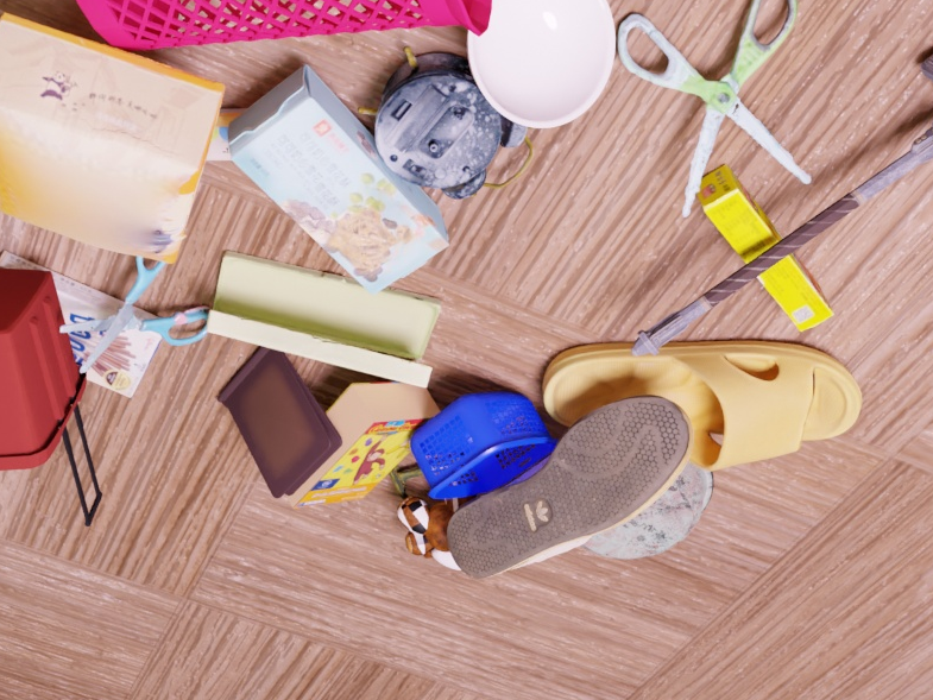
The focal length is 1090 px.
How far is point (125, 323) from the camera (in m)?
0.88
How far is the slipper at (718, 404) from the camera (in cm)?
90.5
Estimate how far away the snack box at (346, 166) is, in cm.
80.0
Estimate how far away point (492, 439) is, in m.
0.90
